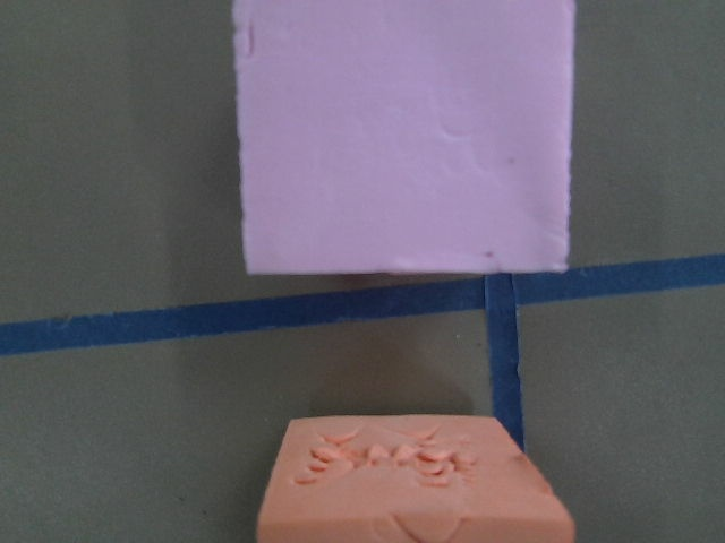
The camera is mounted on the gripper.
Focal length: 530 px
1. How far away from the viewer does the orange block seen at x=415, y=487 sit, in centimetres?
About 11.3 centimetres from the camera.
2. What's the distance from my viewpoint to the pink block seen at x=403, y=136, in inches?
That's 3.9 inches.
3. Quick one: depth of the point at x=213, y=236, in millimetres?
Roughly 158 millimetres.
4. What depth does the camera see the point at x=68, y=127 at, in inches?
Around 6.0 inches.
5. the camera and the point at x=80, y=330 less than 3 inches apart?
No.
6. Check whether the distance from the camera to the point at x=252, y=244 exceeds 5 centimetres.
Yes.
